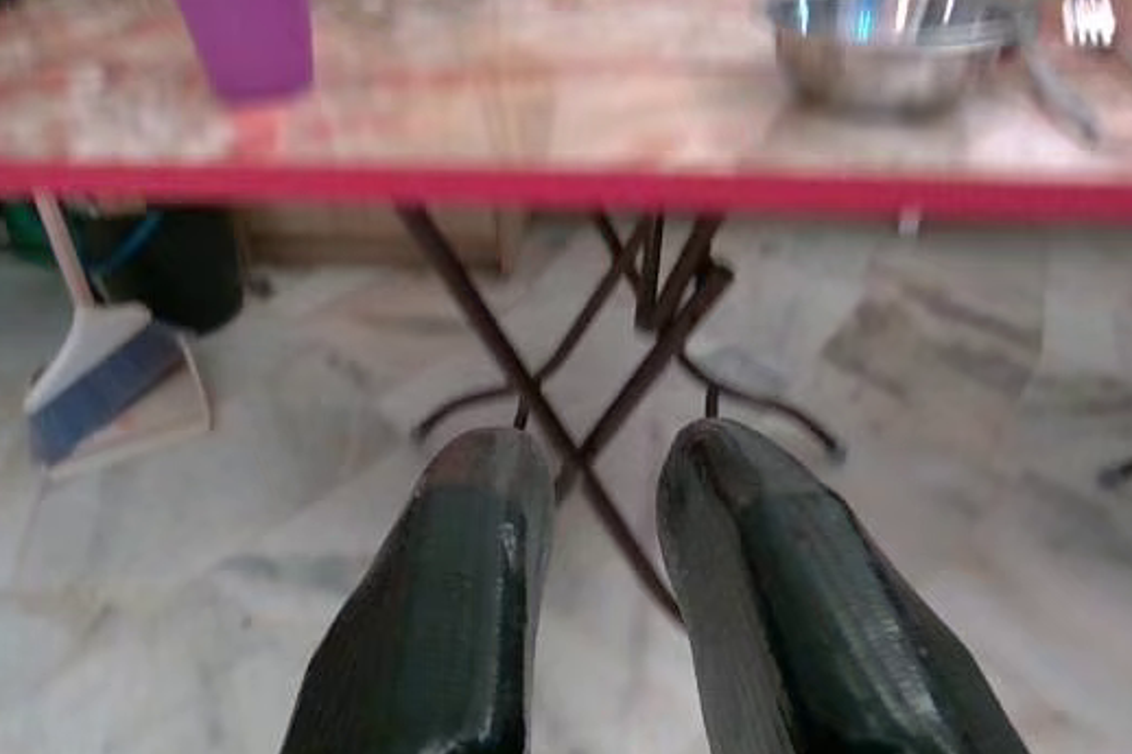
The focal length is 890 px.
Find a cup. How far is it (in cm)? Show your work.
Position in the image: (232, 3)
Edge pixels: (182, 12), (309, 3)
Span in the image = sqrt((309 - 182)^2 + (12 - 3)^2) = 127 px
True span: about 6.4 cm
Distance from the camera = focal length * true span / span in the image = 890 * 6.4 / 127 = 44.9 cm
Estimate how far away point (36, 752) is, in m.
0.97
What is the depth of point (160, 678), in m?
1.04
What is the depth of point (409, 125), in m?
0.45
